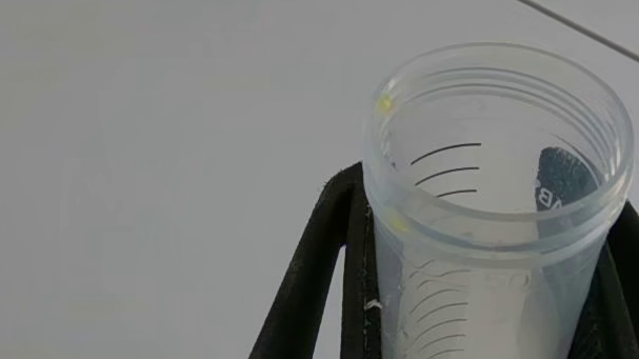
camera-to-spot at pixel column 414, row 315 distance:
13.3 cm
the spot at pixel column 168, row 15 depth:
34.6 cm
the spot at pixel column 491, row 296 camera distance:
12.1 cm
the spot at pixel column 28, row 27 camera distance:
33.1 cm
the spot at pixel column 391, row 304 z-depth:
13.6 cm
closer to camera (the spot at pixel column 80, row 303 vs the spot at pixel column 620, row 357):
the spot at pixel column 620, row 357
